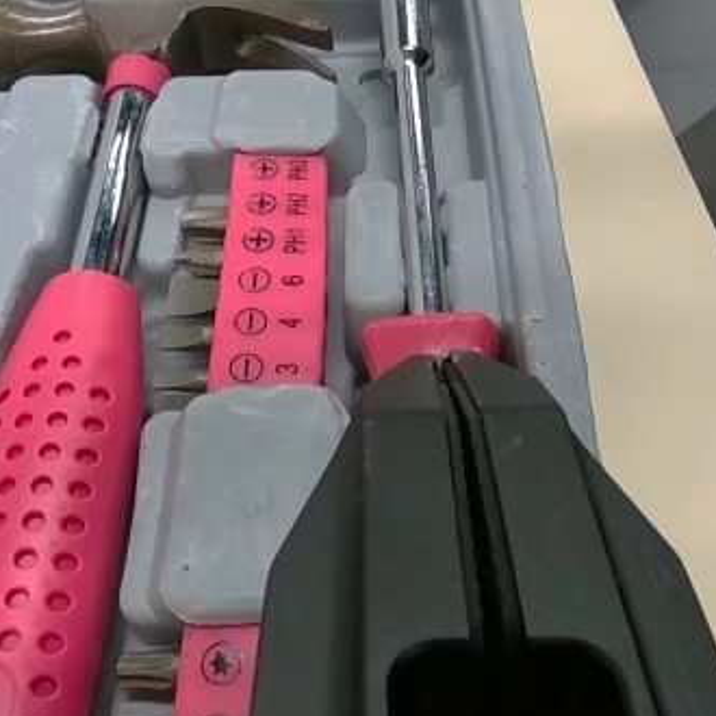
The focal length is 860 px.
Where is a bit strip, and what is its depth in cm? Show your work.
Pixel: (267, 265)
Opposite edges: (221, 271), (326, 273)
Span in pixels = sqrt((326 - 221)^2 + (273 - 271)^2) = 105 px
Physical span ≈ 1.4 cm
Distance from the camera = focal length * physical span / span in pixels = 860 * 1.4 / 105 = 11.5 cm
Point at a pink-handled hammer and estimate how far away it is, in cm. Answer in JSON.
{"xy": [42, 528], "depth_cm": 9.9}
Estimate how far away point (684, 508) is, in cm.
11.3
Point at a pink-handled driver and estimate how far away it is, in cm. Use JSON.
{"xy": [406, 116], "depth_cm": 14.0}
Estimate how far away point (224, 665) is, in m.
0.089
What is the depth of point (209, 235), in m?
0.130
